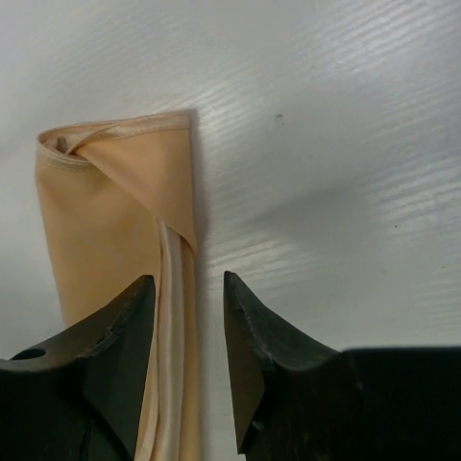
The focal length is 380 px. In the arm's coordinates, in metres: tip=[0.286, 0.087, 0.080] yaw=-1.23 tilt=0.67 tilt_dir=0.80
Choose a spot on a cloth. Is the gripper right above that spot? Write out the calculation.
Cloth: pixel (113, 180)
Spot straight below the gripper: (226, 242)
Gap right in the image ~ -0.047 m
Gap up in the image ~ 0.034 m
Image right, in the arm's axes = (cos(yaw), sin(yaw)) = (cos(-1.23), sin(-1.23)) = (0.334, -0.942)
Image up, in the arm's axes = (-sin(yaw), cos(yaw)) = (0.942, 0.334)
Move = gap right * image right + gap up * image up = -0.047 * (0.334, -0.942) + 0.034 * (0.942, 0.334) = (0.016, 0.056) m
Goal = tip + move = (0.286, 0.087) + (0.016, 0.056) = (0.302, 0.143) m
Distance to move = sqrt(0.016**2 + 0.056**2) = 0.058 m
Lined up (within 0.02 m)? 0.058 >= 0.02, so no
